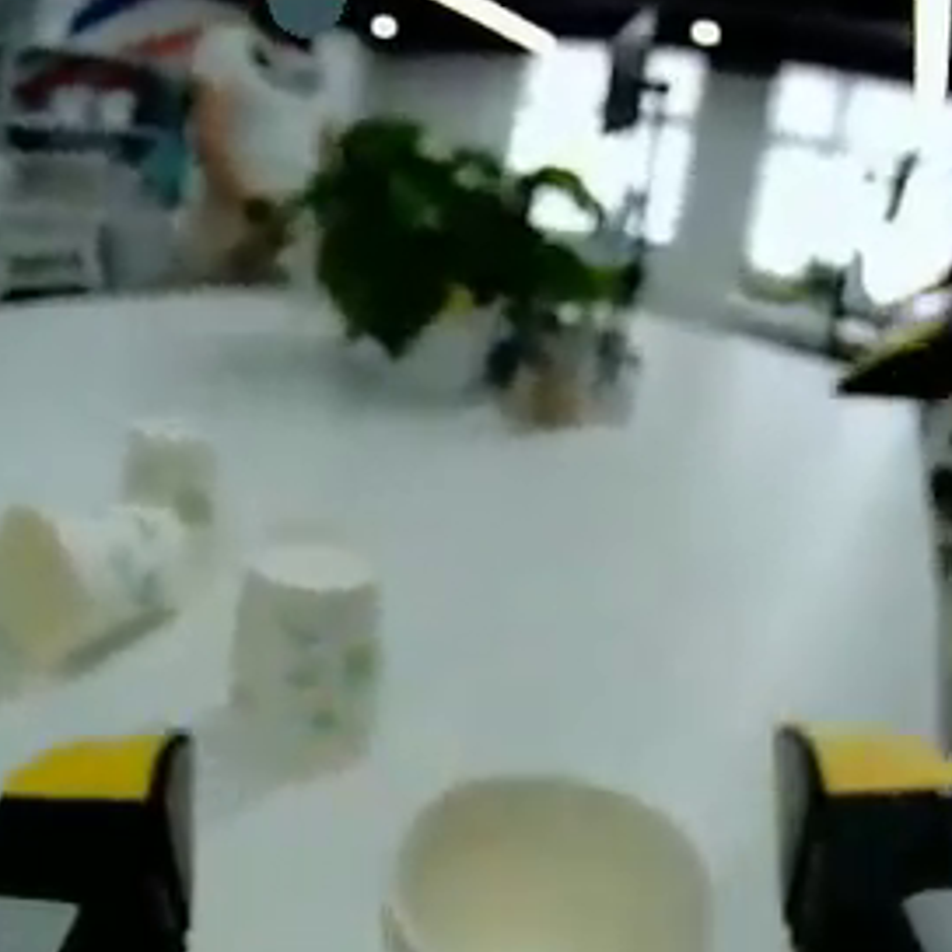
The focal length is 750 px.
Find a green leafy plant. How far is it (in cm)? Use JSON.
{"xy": [425, 225], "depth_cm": 69.1}
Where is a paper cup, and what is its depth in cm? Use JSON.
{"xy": [306, 628], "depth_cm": 26.0}
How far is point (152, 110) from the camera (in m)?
4.89
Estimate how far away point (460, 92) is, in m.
5.65
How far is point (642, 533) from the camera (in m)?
0.56
